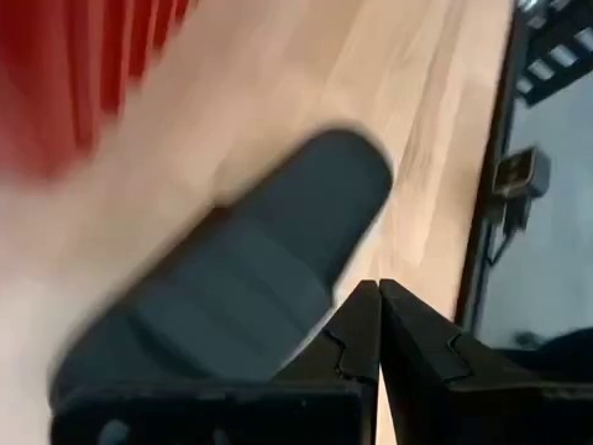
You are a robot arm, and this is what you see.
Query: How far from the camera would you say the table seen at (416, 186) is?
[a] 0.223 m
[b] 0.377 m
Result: b
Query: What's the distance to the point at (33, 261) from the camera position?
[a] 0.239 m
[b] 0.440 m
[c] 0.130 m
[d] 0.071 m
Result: a
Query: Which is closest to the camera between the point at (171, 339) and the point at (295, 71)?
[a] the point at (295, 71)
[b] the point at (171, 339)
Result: b
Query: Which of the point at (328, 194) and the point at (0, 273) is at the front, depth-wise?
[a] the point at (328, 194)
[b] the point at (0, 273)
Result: b
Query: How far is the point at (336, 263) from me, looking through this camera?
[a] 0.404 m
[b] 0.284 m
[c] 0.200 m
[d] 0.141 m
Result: b
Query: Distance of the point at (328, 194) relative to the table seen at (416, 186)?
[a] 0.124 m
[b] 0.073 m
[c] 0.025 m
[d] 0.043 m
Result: a
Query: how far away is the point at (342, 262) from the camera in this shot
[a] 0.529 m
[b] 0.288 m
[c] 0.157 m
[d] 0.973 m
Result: b
